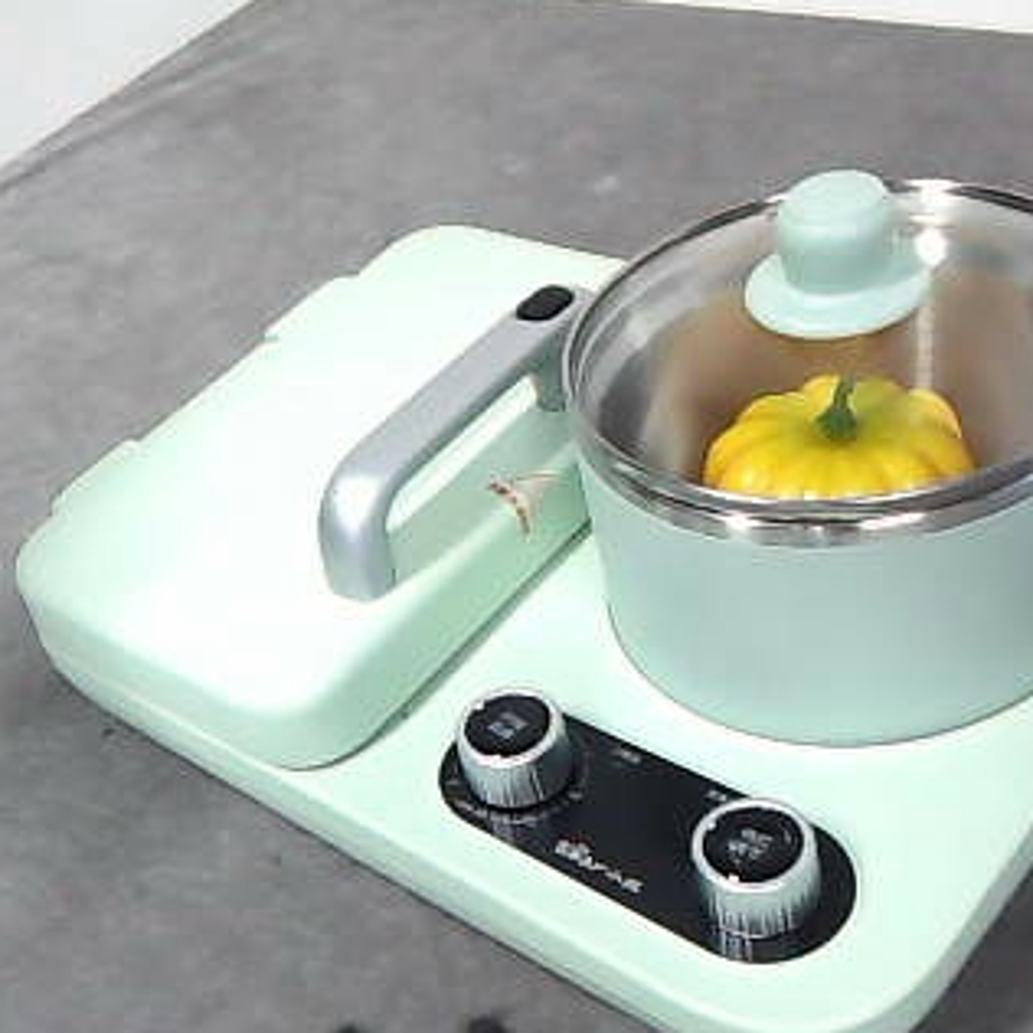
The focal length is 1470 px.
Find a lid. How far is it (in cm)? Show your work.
Location: (969, 292)
Opposite edges: (838, 521), (872, 179)
Apparent size = sqrt((872 - 838)^2 + (521 - 179)^2) = 344 px
Real size: about 9.5 cm
Distance from the camera = focal length * real size / apparent size = 1470 * 9.5 / 344 = 40.6 cm
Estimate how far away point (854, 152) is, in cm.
76.2
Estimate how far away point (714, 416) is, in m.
0.47
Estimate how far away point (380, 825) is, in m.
0.45
